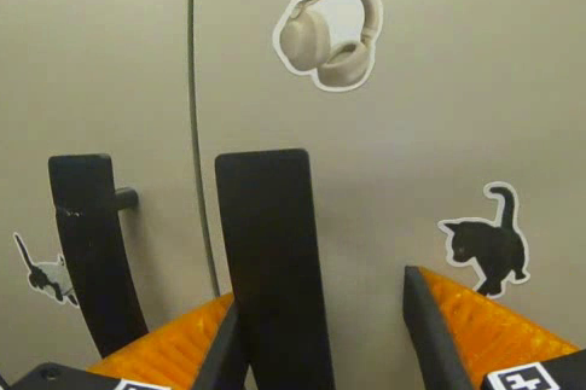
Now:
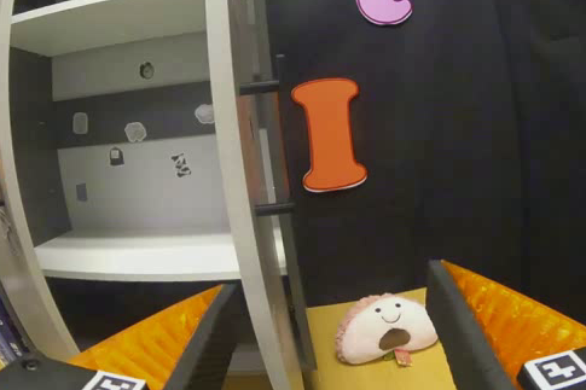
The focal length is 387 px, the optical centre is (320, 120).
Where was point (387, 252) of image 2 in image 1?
hidden
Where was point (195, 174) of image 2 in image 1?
hidden
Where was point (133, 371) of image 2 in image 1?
on the gripper
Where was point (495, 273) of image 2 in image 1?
out of view
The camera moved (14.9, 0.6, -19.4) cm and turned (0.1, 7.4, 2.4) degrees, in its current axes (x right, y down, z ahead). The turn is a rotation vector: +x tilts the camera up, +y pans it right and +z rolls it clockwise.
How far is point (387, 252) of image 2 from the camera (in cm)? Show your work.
Match in image 1: hidden, so can't triangulate
Estimated depth ~ 92.0 cm
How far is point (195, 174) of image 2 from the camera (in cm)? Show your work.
Match in image 1: hidden, so can't triangulate
Estimated depth ~ 72.0 cm
